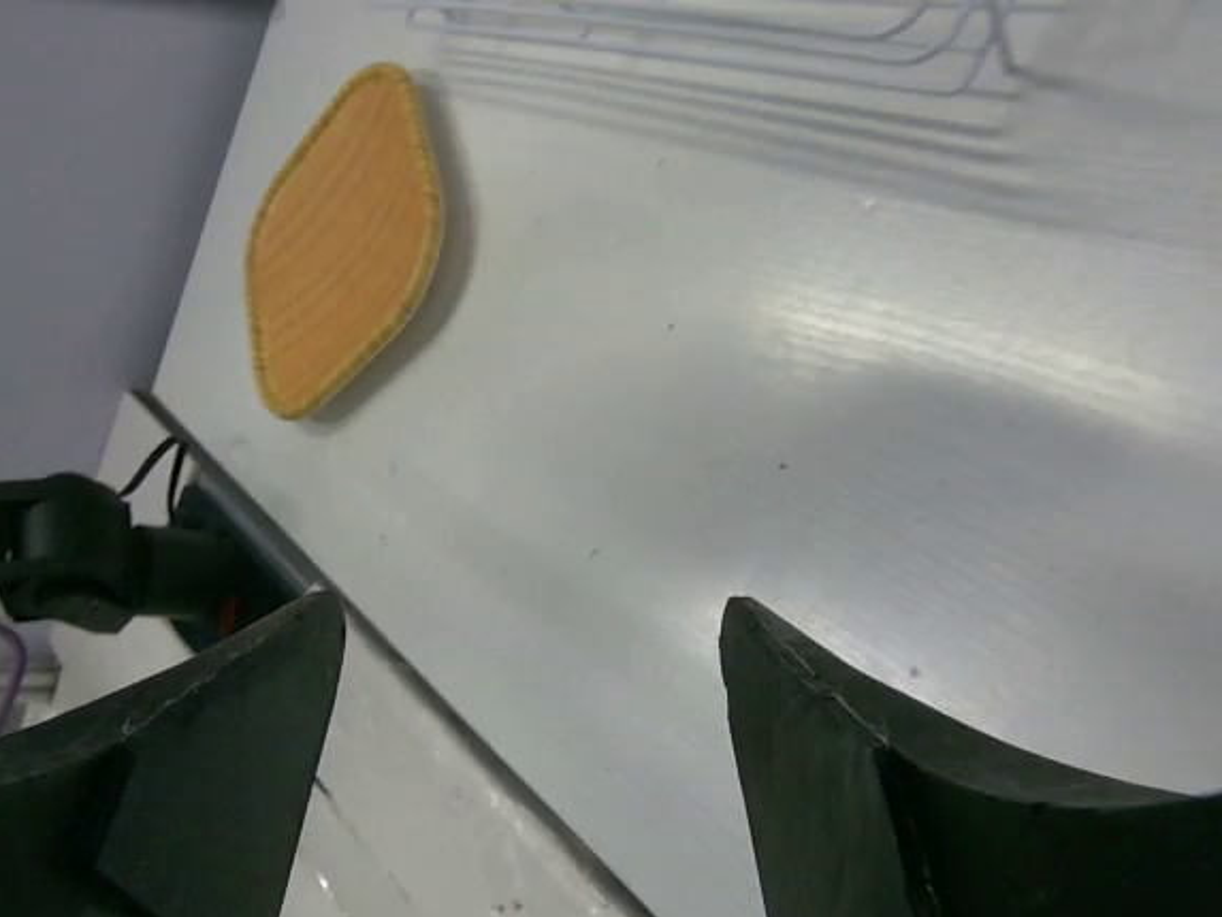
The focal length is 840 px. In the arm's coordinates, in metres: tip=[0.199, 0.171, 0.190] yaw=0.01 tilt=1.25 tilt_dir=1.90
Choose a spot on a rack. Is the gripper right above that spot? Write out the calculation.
Rack: pixel (928, 47)
Spot straight below the gripper: (922, 659)
Gap right in the image ~ 0.029 m
Gap up in the image ~ 0.214 m
Image right, in the arm's axes = (cos(yaw), sin(yaw)) = (cos(0.01), sin(0.01)) = (1.000, 0.010)
Image up, in the arm's axes = (-sin(yaw), cos(yaw)) = (-0.010, 1.000)
Move = gap right * image right + gap up * image up = 0.029 * (1.000, 0.010) + 0.214 * (-0.010, 1.000) = (0.027, 0.214) m
New position = tip + move = (0.199, 0.171) + (0.027, 0.214) = (0.226, 0.385) m
Length of the move = sqrt(0.027**2 + 0.214**2) = 0.216 m
Lined up (within 0.02 m)? 0.216 >= 0.02, so no
